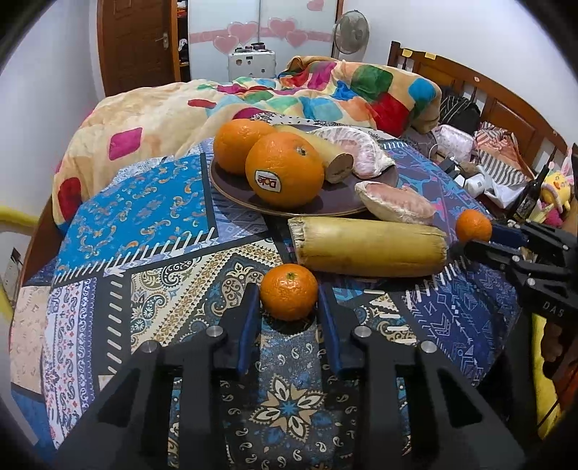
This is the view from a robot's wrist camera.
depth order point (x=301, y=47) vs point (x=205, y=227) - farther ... point (x=301, y=47)
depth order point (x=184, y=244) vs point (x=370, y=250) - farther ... point (x=184, y=244)
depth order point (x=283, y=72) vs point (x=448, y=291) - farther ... point (x=283, y=72)
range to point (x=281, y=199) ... 15.3cm
